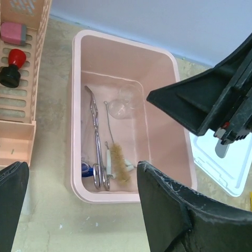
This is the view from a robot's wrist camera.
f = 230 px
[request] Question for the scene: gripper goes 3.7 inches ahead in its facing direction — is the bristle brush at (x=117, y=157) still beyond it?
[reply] Yes
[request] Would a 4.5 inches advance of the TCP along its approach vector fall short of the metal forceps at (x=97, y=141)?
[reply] Yes
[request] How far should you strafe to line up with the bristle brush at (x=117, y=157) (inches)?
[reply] Right: 2.3 inches
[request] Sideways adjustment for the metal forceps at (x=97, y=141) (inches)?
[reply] Right: 0.6 inches
